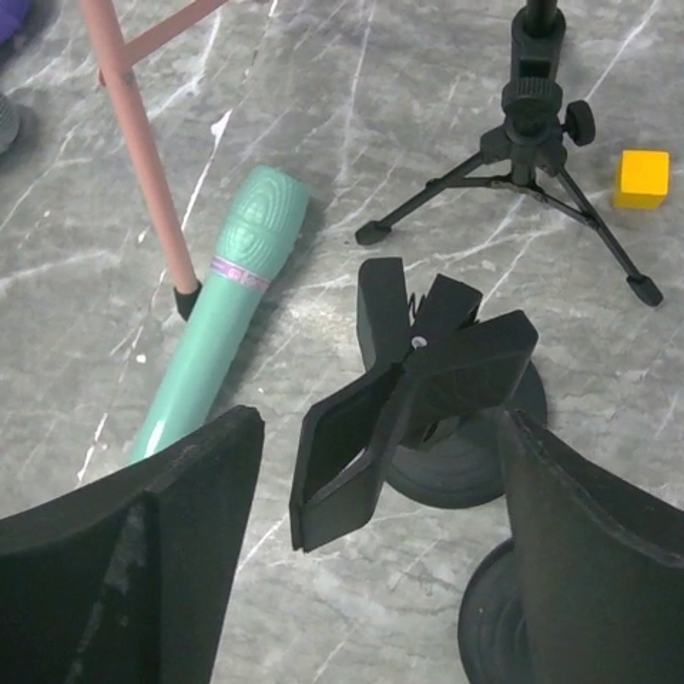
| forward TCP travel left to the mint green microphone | 20 cm |
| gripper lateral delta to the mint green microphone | 7 cm left |
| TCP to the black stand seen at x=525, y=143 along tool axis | 18 cm |
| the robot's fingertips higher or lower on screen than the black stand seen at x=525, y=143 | lower |
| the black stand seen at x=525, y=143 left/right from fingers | 6 cm right |
